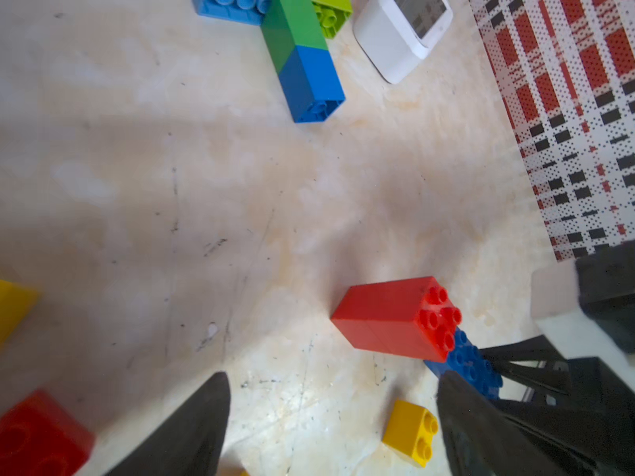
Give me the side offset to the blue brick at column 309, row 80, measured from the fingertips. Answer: 1.6 cm left
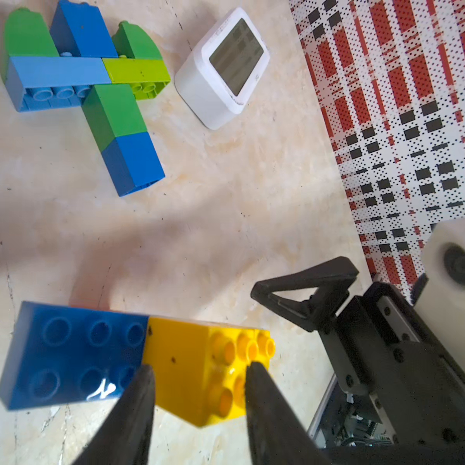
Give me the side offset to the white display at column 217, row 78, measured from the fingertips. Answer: 1.9 cm right
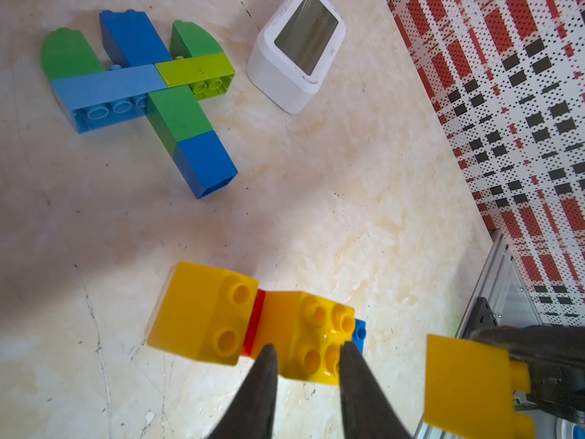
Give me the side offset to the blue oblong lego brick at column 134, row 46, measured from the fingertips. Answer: 12.9 cm left
